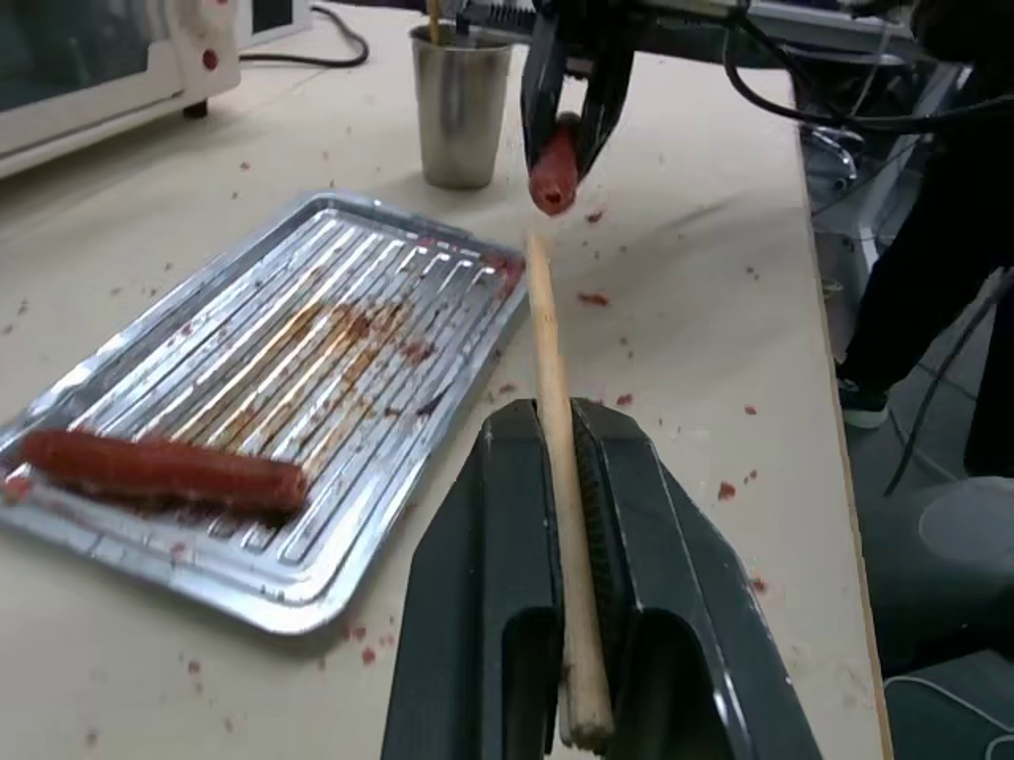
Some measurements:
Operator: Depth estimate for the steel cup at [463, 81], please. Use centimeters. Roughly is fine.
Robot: Maybe 35 cm.
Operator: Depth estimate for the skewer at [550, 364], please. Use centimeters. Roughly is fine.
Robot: Maybe 10 cm.
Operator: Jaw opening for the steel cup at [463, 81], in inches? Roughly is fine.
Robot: Looks like 2 in.
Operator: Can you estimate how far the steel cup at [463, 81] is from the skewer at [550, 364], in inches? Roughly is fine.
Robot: My estimate is 12 in.
